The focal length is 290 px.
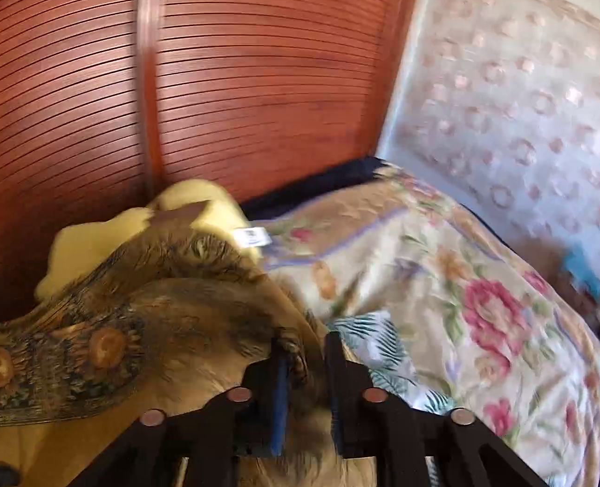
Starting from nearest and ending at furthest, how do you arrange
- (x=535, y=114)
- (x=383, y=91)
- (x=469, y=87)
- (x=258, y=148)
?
1. (x=258, y=148)
2. (x=383, y=91)
3. (x=535, y=114)
4. (x=469, y=87)

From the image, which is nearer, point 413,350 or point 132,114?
point 132,114

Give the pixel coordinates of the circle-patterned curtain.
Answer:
(565, 99)

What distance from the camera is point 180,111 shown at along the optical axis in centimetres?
48.9

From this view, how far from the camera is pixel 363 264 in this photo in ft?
2.133

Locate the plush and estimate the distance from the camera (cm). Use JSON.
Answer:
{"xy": [220, 213], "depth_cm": 44.1}

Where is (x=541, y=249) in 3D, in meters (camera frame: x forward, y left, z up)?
(1.158, -1.269, 0.002)

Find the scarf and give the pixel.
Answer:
(90,360)

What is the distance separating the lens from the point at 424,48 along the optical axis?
51.76 inches

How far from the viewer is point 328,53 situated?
0.609 metres

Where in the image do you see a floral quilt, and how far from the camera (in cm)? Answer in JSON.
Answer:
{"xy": [472, 304], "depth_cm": 63.8}

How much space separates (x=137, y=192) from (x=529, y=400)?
3.247 ft

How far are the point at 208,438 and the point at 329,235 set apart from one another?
61.8cm

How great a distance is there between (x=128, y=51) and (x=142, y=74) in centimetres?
5.5

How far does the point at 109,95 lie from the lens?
381 millimetres

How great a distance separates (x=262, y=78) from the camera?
1.833 feet

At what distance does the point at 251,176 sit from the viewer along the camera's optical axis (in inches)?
28.16

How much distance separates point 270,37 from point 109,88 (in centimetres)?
33.0

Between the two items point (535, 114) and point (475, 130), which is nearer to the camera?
point (535, 114)

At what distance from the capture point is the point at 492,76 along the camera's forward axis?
1078 mm

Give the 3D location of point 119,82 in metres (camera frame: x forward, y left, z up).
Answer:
(0.375, 0.311, 0.285)
